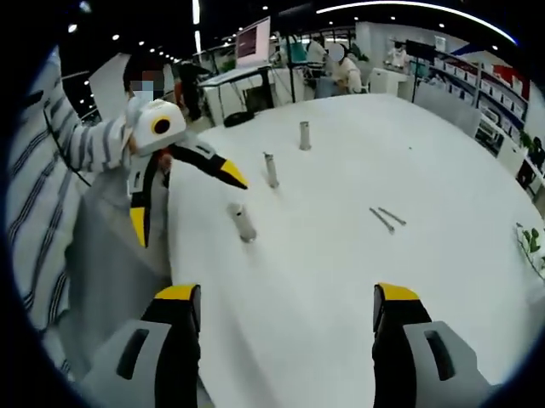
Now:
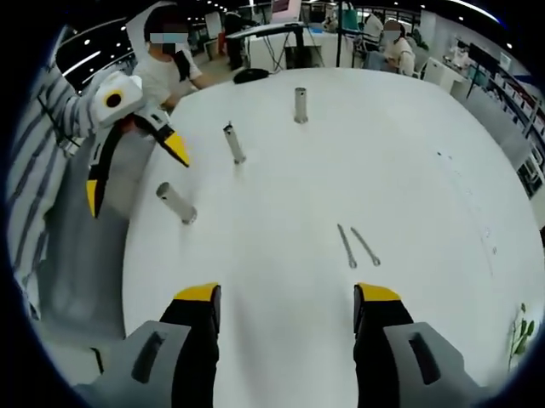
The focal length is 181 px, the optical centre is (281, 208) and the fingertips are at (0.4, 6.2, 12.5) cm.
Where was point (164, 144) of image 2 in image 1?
[218, 172]
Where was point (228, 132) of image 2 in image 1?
[269, 159]
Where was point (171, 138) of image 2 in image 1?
[225, 165]
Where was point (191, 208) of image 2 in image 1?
[251, 226]
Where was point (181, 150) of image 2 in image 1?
[238, 175]
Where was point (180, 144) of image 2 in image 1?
[235, 170]
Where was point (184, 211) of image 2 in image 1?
[247, 228]
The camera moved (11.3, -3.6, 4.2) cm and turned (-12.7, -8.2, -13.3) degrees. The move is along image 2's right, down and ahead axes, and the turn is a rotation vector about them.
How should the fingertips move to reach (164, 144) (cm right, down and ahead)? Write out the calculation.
Match in image 1: (218, 172)
Lens distortion: too large to triangulate
Depth ≈ 18.8 cm
Right of the camera ≈ -15.1 cm
Down from the camera ≈ -8.2 cm
From the fingertips = (right, down, depth) - fingertips = (-15.1, -8.2, 18.8) - (0.4, 6.2, 12.5) = (-15.5, -14.4, 6.3) cm
Would closing now pinch that exact spot? no
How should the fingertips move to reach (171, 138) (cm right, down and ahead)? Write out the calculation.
Match in image 1: (225, 165)
Lens distortion: too large to triangulate
Depth ≈ 19.1 cm
Right of the camera ≈ -14.3 cm
Down from the camera ≈ -9.1 cm
From the fingertips = (right, down, depth) - fingertips = (-14.3, -9.1, 19.1) - (0.4, 6.2, 12.5) = (-14.7, -15.3, 6.6) cm
Would closing now pinch that exact spot? no
